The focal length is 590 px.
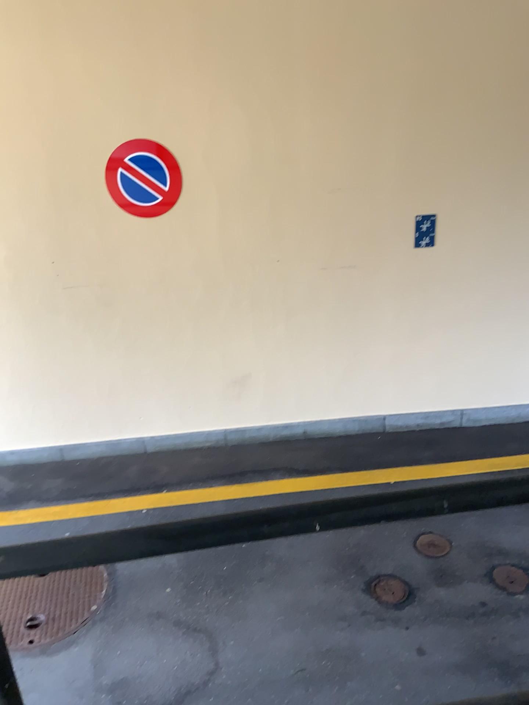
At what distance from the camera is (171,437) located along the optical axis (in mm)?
4527

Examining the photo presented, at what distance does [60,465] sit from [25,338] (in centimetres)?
97

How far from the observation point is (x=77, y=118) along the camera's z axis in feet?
12.2

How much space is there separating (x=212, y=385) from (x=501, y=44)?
3010mm

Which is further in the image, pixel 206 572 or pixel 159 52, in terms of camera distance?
pixel 159 52

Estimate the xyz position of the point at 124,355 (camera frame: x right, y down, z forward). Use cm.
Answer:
(-102, 8, 431)

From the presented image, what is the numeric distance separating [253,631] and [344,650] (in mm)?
451

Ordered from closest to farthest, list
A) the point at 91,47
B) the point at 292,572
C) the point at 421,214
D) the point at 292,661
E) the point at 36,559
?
1. the point at 36,559
2. the point at 292,661
3. the point at 292,572
4. the point at 91,47
5. the point at 421,214

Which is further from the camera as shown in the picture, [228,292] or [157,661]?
[228,292]

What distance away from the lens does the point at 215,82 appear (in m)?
3.69

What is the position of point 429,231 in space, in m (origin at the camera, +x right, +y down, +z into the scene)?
(1.17, -0.80, 4.12)

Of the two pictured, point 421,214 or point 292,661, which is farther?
point 421,214

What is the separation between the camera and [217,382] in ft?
14.6

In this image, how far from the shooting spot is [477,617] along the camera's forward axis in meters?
2.90

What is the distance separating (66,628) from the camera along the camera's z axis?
2.99 m

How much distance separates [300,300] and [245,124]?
1.26 meters

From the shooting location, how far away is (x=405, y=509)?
0.79 metres

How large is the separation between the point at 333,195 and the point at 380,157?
1.29 feet

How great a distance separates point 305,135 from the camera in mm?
3840

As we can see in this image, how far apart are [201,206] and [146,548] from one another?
3446mm

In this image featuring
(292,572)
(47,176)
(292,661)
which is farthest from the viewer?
(47,176)

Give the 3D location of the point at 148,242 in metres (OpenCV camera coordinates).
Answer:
(-0.79, -0.70, 4.03)

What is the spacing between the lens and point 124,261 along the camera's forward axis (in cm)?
407
